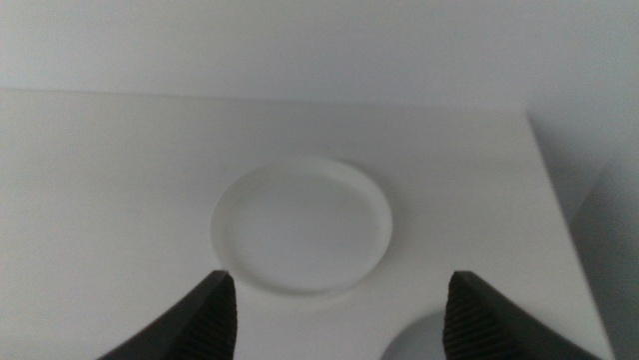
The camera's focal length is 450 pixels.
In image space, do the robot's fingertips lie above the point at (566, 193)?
no
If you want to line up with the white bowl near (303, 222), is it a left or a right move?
left
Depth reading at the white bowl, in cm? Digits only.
47.4
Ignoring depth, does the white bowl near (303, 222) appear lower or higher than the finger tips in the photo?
higher
